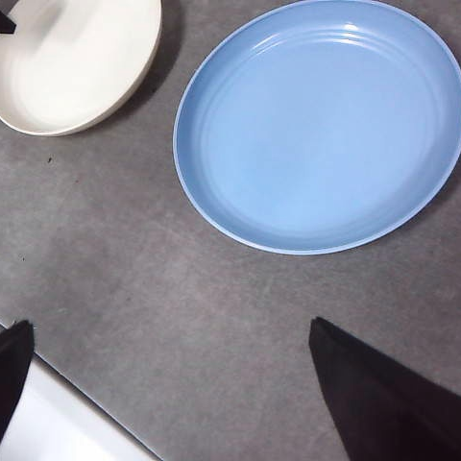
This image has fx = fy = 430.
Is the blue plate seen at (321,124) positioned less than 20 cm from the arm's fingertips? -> No.
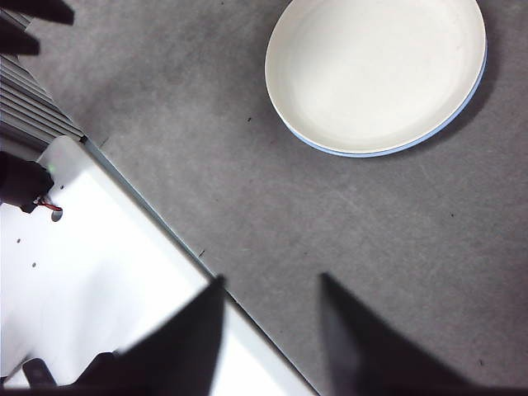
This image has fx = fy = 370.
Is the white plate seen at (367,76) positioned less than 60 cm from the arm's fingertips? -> Yes.
